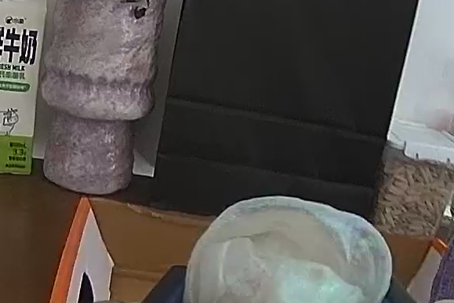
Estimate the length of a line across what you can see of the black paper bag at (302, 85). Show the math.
Physical span ≈ 25.3 cm
Edge pixels: (173, 59), (393, 104)
Span in pixels = √((393 − 173)² + (104 − 59)²) = 225 px
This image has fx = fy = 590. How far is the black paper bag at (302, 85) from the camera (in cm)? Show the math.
Distance = focal length × physical span / span in pixels = 590 × 25.3 / 225 = 66.3 cm
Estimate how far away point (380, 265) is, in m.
0.128
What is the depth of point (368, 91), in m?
0.663
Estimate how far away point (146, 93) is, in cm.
65.9
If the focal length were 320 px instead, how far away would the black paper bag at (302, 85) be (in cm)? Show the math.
Distance = focal length × physical span / span in pixels = 320 × 25.3 / 225 = 36.0 cm
